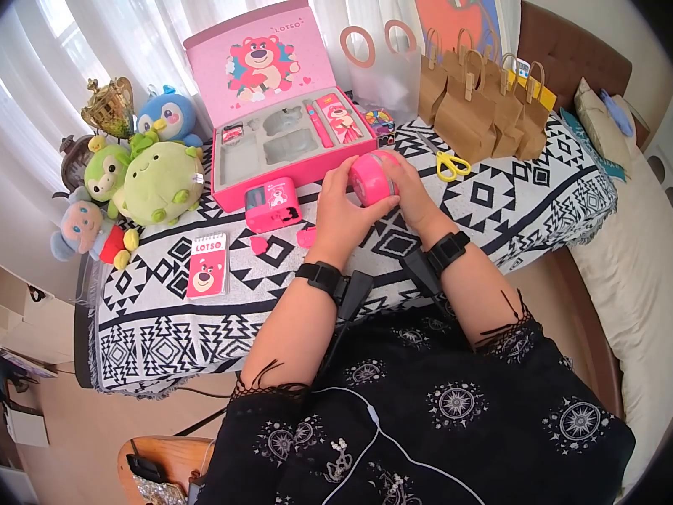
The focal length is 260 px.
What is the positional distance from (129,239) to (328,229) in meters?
0.490

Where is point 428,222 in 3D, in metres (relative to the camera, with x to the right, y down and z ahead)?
(0.131, -0.042, 0.348)

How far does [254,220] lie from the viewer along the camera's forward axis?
0.413 m

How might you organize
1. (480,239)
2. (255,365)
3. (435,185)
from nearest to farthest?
(255,365), (480,239), (435,185)

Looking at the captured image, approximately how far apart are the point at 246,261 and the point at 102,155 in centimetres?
43.9

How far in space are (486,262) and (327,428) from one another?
0.295 m

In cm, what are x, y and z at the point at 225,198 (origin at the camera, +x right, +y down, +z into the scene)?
(-20.7, -10.1, 44.3)

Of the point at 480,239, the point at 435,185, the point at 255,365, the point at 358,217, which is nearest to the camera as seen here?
the point at 255,365

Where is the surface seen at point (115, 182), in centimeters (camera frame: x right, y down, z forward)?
(-50.0, -15.8, 40.8)

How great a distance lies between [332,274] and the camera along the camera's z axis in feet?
1.128

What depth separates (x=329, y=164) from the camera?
43.5cm

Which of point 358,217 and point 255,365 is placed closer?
point 255,365

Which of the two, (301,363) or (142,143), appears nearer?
(301,363)

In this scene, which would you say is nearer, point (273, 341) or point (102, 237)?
point (273, 341)

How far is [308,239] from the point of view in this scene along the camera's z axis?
1.398 feet

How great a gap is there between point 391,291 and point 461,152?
333 millimetres

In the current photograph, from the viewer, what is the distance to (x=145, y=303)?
1.378 ft

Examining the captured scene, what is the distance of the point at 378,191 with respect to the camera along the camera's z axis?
36.6 centimetres

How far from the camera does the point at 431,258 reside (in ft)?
1.135

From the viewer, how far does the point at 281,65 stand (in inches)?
18.87

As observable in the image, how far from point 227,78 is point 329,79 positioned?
249mm

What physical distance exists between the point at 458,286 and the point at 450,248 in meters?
0.055

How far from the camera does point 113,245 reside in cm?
44.1
